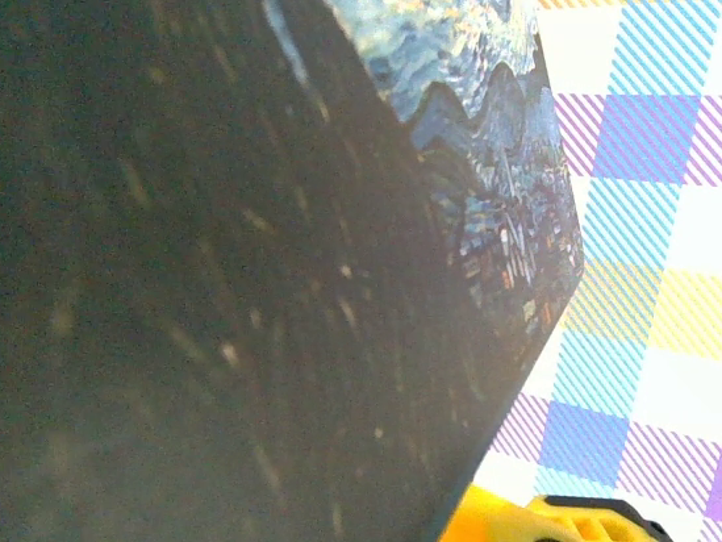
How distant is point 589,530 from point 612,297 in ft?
1.497

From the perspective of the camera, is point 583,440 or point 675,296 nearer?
point 675,296

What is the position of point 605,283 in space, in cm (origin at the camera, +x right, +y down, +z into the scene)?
(27.5, 1.4, 58.5)

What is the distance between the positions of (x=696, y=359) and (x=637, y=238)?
143mm

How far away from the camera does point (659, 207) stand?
1.820 feet

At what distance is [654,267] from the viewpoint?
0.562m

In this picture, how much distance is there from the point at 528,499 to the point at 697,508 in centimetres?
18.2

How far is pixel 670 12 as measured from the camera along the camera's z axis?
1.752ft

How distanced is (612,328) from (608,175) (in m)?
0.170

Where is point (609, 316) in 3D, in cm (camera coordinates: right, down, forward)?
(28.1, 5.1, 58.7)

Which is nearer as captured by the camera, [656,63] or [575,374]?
[656,63]

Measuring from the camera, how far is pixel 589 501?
7.53 inches

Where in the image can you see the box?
(170, 300)

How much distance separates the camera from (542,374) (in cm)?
62.6

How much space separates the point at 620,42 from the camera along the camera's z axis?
0.555 meters

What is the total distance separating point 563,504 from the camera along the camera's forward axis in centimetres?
18.9

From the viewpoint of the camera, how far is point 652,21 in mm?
541

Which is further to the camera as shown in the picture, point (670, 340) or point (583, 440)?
point (583, 440)
